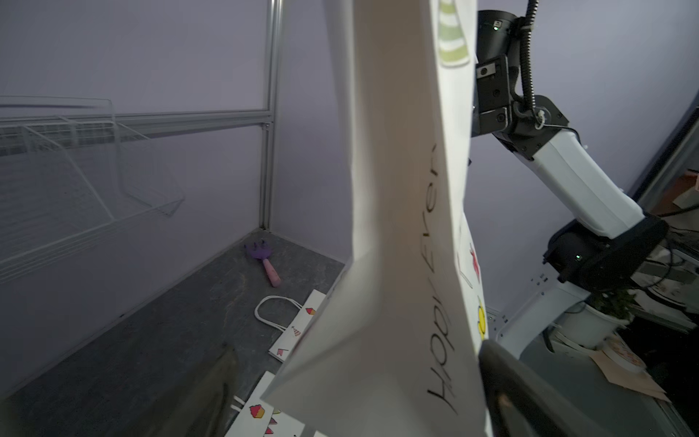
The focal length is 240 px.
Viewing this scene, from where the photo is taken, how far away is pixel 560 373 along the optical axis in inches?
25.47

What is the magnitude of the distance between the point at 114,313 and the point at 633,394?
4.194 feet

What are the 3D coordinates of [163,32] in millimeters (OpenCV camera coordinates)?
(-359, -325, 464)

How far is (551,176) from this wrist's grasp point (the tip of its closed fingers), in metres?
0.347

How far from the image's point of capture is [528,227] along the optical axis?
0.681 meters

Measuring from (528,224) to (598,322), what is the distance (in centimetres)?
31.7

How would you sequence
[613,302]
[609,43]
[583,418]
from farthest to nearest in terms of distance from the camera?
[613,302], [609,43], [583,418]

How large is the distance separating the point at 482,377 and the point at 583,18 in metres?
0.760

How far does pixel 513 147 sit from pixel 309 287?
59.9 centimetres

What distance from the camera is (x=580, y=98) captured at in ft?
1.827

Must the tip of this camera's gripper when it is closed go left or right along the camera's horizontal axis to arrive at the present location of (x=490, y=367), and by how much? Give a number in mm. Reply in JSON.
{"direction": "right", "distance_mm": 46}

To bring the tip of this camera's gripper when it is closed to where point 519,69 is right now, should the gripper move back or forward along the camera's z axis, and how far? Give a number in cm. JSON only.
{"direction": "forward", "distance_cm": 17.8}

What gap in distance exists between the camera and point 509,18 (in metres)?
0.260

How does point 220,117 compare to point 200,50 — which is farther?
point 220,117

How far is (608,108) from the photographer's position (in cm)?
54.7

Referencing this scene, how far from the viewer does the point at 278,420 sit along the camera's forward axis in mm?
435

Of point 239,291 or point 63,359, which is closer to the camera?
point 63,359

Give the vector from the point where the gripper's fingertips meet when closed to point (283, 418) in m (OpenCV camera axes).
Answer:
(-0.124, 0.291, 0.344)

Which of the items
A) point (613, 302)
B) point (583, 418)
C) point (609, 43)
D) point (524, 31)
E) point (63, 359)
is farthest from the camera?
point (613, 302)

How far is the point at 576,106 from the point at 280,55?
78.2 cm

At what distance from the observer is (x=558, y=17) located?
20.72 inches

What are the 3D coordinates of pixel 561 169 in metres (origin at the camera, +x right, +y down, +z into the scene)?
(0.262, -0.054, 0.307)

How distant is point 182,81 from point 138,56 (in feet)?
0.289

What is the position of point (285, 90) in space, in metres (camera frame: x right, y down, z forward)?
(-0.210, -0.366, 0.768)

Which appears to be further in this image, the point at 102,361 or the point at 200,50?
the point at 200,50

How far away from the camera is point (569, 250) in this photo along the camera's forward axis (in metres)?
0.369

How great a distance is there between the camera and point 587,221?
33.5cm
